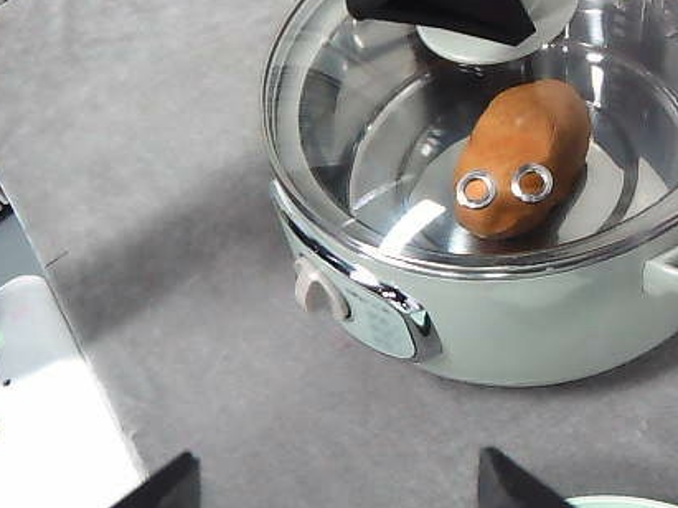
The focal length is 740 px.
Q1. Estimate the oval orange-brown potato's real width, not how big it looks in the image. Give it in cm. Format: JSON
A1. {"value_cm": 6}

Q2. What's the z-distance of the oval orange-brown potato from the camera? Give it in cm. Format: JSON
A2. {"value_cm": 37}

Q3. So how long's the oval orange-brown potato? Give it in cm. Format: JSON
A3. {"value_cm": 9}

